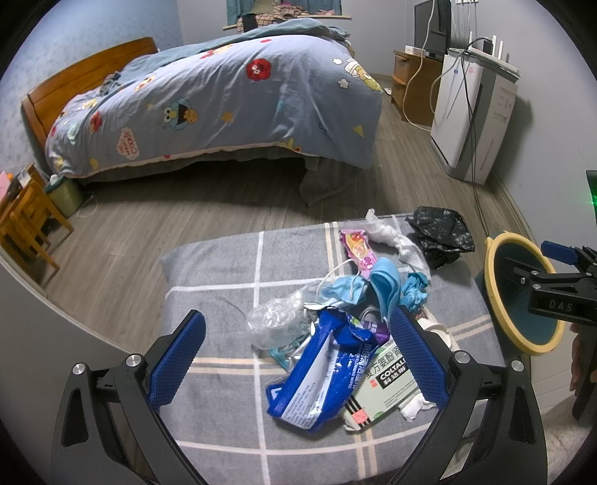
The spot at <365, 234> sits 37 cm from the camera.
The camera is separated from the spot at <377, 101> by 50 cm.
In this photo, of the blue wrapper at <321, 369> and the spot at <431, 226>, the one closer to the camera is the blue wrapper at <321, 369>.
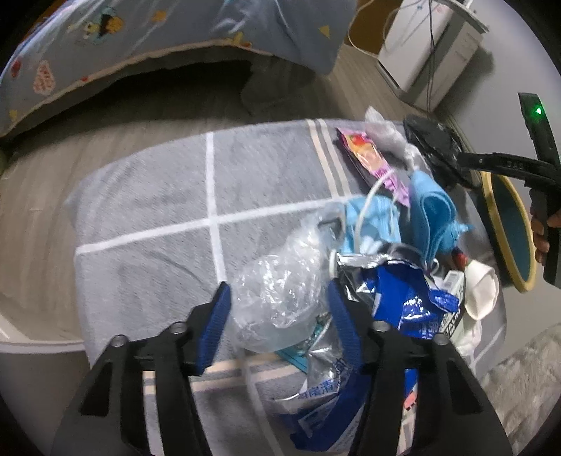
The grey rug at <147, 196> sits 17 cm from the camera.
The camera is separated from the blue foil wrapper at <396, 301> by 10 cm.
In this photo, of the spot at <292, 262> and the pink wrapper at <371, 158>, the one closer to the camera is the spot at <292, 262>.
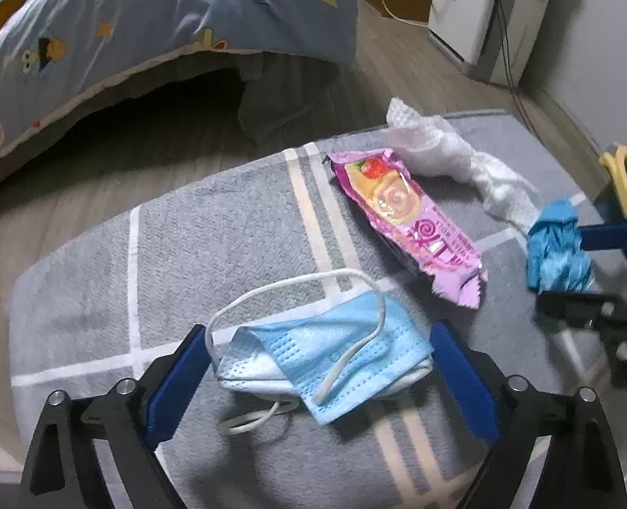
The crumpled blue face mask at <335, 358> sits 10 cm from the camera.
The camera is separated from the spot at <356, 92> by 61 cm.
